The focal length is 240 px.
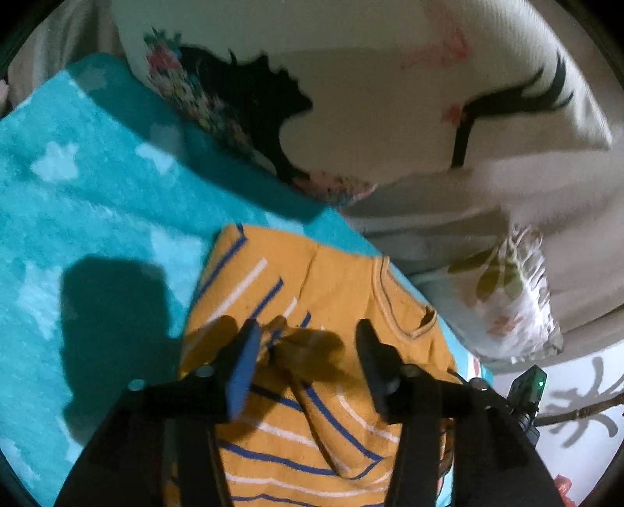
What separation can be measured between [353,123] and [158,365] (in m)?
0.20

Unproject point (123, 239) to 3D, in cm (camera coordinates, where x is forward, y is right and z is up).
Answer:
(12.8, -12.7, 1.5)

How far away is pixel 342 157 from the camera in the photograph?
0.552 feet

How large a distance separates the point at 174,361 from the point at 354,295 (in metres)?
0.17

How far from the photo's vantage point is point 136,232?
13.5 centimetres

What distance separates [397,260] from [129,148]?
37.7cm

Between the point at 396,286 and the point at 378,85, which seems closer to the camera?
the point at 378,85

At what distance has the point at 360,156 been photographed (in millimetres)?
163

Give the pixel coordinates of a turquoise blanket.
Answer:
[98,187]

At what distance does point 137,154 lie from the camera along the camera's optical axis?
0.472 feet

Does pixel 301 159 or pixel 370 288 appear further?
pixel 370 288

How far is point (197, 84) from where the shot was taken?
127mm

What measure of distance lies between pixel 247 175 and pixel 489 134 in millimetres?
194

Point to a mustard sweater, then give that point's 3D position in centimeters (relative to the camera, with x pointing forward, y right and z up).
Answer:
(343, 281), at (22.9, 3.3, -1.9)

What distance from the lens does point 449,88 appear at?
0.08 meters

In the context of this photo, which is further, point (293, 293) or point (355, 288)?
point (355, 288)

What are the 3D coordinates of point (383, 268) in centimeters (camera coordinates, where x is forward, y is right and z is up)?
(27.2, 8.7, -0.8)

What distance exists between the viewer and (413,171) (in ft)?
0.54

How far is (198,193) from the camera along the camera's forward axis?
17.2 centimetres
